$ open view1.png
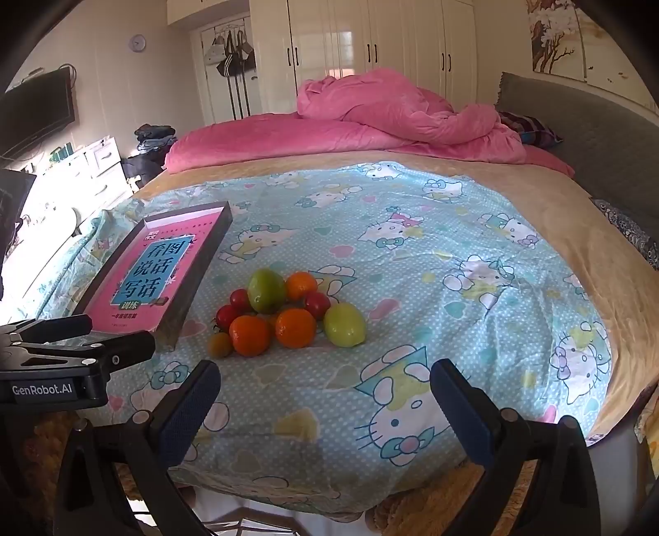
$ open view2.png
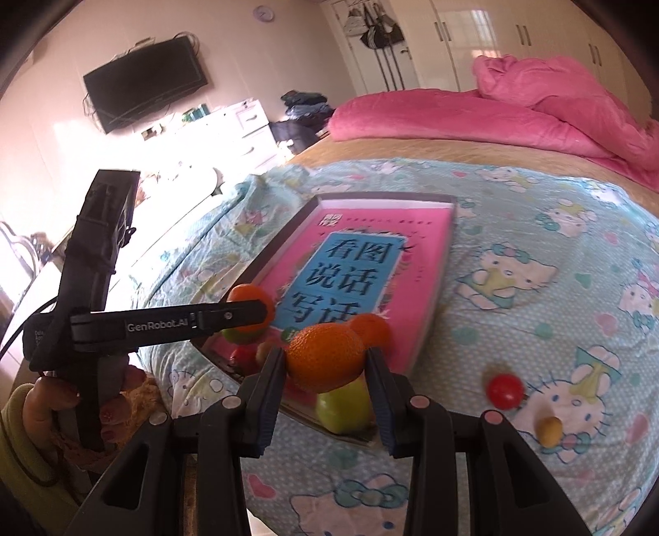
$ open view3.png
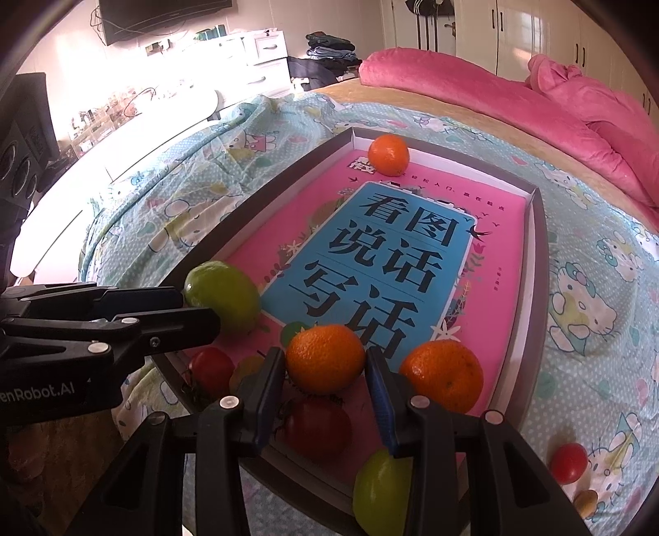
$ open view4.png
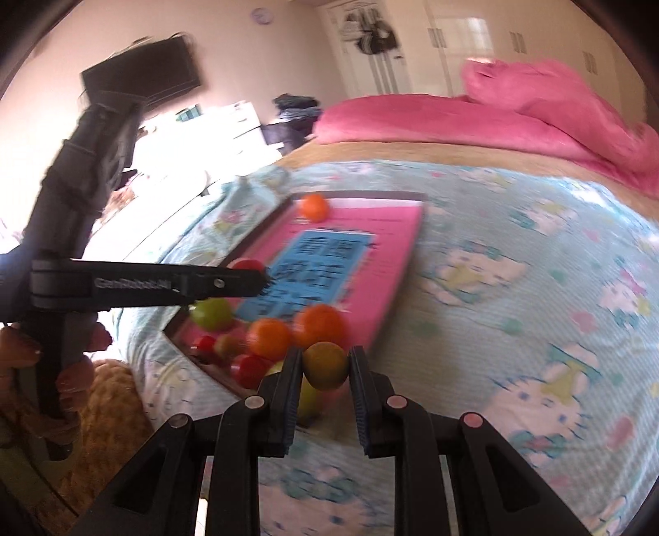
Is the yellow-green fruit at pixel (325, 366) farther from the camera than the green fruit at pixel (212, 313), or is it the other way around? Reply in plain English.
The green fruit is deeper.
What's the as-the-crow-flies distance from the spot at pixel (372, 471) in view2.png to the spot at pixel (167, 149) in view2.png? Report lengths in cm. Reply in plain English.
It's about 156.1 centimetres.
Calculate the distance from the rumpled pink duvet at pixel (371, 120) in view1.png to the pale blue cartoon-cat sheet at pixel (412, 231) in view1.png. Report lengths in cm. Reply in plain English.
approx 55.6 centimetres
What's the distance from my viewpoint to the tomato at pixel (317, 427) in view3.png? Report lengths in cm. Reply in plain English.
The camera is 9.7 centimetres from the tomato at pixel (317, 427) in view3.png.
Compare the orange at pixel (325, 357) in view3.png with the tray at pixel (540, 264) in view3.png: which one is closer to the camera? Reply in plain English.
The orange sits closer.
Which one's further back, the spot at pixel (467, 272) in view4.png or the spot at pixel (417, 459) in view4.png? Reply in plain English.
My answer is the spot at pixel (467, 272) in view4.png.
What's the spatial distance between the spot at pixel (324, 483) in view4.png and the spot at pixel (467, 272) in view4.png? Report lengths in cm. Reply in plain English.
roughly 23.3 centimetres
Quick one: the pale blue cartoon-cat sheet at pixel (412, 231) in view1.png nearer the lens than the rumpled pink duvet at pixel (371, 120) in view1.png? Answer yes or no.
yes
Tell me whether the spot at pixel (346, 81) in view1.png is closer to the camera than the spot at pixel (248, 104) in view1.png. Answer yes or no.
yes
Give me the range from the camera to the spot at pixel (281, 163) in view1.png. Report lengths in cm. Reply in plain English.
Close to 65.6 centimetres.
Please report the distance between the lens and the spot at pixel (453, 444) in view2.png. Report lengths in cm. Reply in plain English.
I'd say 5.5 centimetres.
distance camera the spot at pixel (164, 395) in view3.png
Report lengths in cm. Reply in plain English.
About 14.0 centimetres.
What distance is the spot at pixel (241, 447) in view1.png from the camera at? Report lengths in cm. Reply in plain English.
Looks like 17.4 centimetres.
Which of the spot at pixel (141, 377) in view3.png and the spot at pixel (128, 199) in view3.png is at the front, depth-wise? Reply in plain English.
Should be the spot at pixel (141, 377) in view3.png.
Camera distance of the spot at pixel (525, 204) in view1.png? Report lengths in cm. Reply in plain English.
It's about 44.7 centimetres away.
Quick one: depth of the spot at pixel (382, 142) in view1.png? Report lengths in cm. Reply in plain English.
Roughly 71.5 centimetres from the viewpoint.
